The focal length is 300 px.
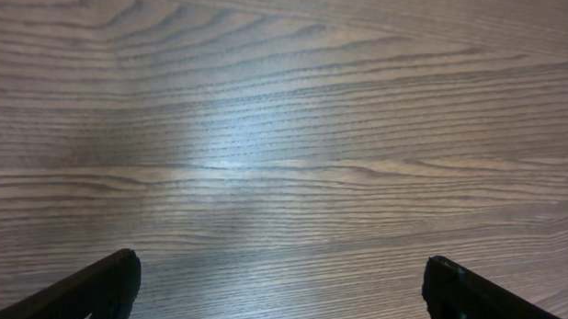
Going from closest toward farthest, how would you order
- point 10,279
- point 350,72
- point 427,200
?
1. point 10,279
2. point 350,72
3. point 427,200

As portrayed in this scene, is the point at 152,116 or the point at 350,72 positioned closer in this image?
the point at 152,116

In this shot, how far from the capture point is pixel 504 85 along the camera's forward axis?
1.085 ft

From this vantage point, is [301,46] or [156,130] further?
[301,46]

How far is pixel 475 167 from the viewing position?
0.32 m

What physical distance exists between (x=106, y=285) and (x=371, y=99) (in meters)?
0.25

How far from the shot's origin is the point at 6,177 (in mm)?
192

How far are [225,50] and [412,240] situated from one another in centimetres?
24.7

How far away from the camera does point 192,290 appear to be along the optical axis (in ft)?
0.75

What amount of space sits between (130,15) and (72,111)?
8.0 cm

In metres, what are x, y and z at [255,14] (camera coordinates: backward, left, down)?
(-0.242, 0.023, -0.118)

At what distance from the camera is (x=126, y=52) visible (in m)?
0.21

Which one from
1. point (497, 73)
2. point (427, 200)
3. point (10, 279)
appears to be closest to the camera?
point (10, 279)

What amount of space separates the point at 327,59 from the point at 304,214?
13.7 centimetres

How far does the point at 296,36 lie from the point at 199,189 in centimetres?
15.0

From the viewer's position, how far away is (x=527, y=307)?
6.1 cm

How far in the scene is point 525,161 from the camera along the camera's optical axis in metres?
0.34

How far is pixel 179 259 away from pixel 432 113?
27.0 centimetres

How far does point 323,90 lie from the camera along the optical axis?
0.857 feet

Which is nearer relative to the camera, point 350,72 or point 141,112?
point 141,112

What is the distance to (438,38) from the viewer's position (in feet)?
0.99

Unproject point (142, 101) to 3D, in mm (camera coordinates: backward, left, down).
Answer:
(-216, 103, -42)

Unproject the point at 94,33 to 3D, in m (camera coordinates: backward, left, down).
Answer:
(-0.206, 0.132, -0.088)
